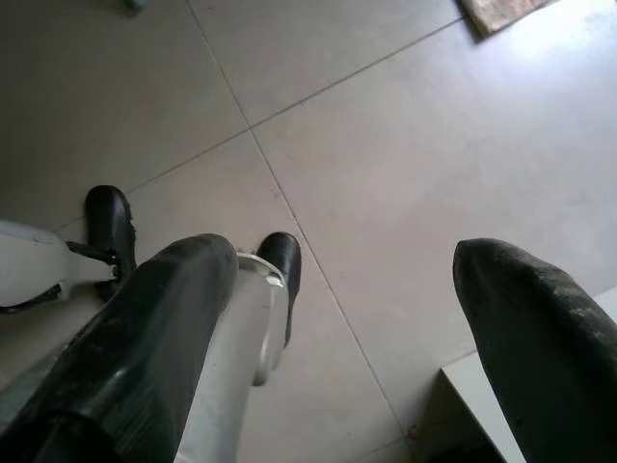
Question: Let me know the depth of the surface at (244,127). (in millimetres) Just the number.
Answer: 630

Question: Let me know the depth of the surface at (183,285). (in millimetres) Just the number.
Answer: 70

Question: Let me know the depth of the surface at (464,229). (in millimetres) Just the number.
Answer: 647

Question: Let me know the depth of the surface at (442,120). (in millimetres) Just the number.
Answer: 628

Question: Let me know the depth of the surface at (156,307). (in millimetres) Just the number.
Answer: 63

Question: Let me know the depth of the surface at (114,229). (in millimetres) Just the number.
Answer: 610

